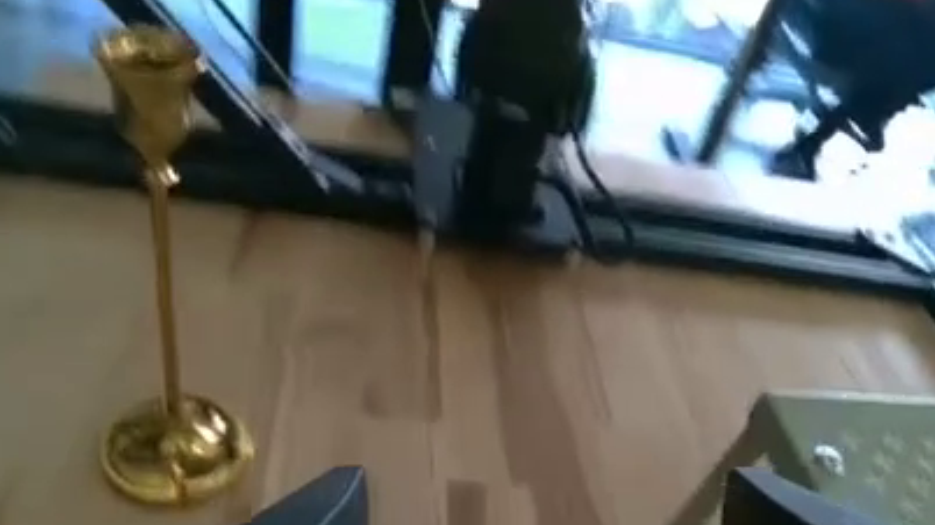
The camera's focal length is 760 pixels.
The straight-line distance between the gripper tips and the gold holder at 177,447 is 27.8 cm.
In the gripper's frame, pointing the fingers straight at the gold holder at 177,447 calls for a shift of 15.3 cm left and 9.8 cm down.
